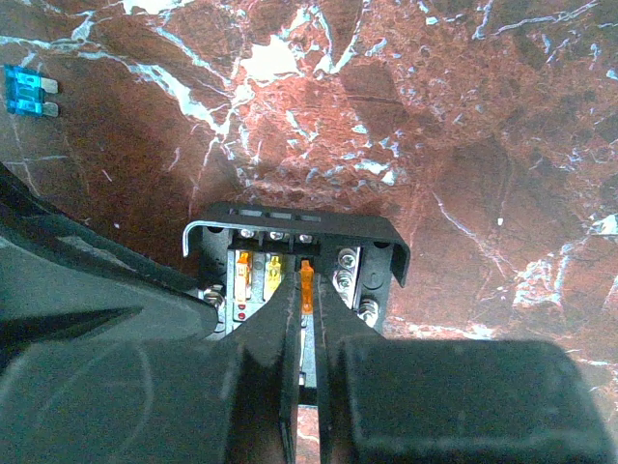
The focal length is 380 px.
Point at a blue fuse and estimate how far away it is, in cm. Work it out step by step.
Location: (24, 92)
Endpoints: (30, 114), (32, 70)
Span in pixels = √((32 − 30)² + (114 − 70)²) = 44 px
Real span ≈ 1.7 cm
Distance = focal length × real span ÷ span in pixels = 380 × 1.7 ÷ 44 = 14.7 cm
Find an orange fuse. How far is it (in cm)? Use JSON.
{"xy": [307, 275], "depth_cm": 14.4}
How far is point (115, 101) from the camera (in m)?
0.158
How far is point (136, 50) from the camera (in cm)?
15.1
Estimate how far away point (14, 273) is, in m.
0.107
